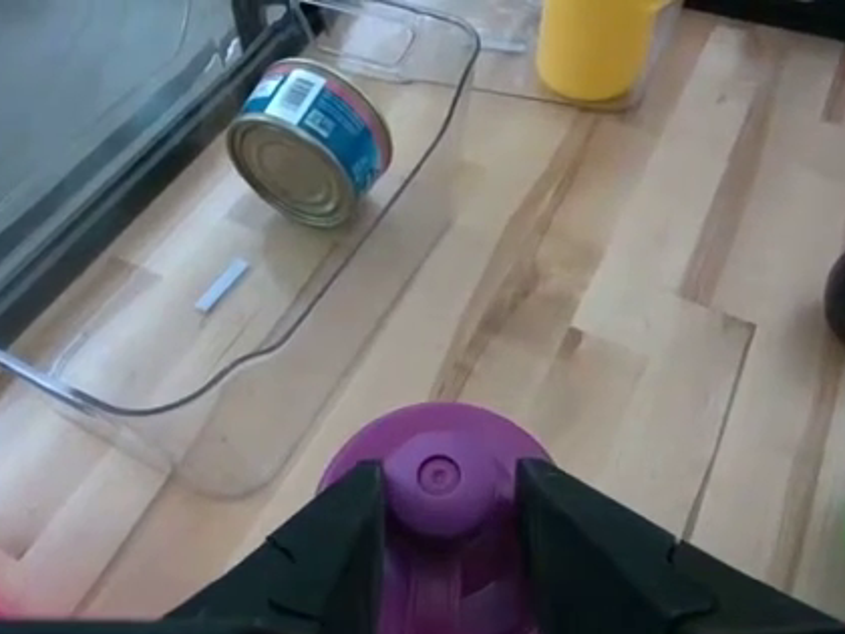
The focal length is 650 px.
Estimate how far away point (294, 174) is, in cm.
35.5
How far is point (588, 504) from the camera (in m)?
0.086
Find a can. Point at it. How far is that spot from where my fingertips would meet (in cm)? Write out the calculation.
Where the fingertips would meet: at (454, 482), depth ≈ 11.0 cm
Can: at (310, 141), depth ≈ 32.6 cm
Ahead = object depth - fingertip depth = 32.6 - 11.0 = 21.6 cm
Right of the fingertips ≈ -5.2 cm
Down from the fingertips ≈ -13.3 cm
Straight-line distance = √(ahead² + right² + down²) = √(21.6² + (-5.2)² + (-13.3)²) = 25.9 cm
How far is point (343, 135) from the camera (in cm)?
33.3
